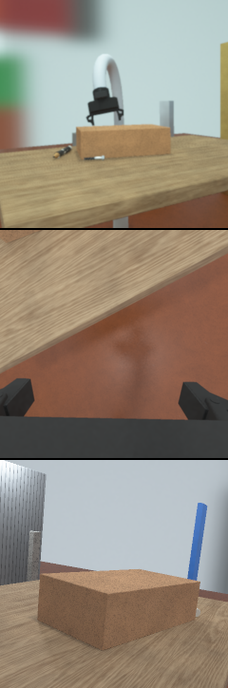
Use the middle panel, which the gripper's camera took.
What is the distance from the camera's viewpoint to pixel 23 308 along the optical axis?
0.628 feet

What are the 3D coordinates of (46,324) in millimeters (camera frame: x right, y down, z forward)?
(-89, -25, 187)

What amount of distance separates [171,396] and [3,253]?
861 millimetres

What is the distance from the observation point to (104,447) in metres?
0.035

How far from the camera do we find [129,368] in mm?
826

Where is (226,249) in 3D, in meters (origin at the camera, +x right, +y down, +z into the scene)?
(0.126, -0.106, 0.168)

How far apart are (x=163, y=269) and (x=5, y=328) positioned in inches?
8.61

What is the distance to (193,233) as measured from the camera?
16.4 cm

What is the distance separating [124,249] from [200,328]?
0.748 meters

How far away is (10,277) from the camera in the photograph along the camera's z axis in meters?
0.195

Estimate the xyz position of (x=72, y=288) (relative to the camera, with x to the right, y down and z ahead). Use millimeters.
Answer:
(-52, -70, 182)

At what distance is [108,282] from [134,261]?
38mm

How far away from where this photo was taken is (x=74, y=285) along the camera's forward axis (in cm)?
18.2

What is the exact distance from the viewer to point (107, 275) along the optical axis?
0.176 metres

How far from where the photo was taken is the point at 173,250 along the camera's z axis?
0.166m

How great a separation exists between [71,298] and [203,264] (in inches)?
6.58

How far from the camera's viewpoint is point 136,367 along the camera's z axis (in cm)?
82.0
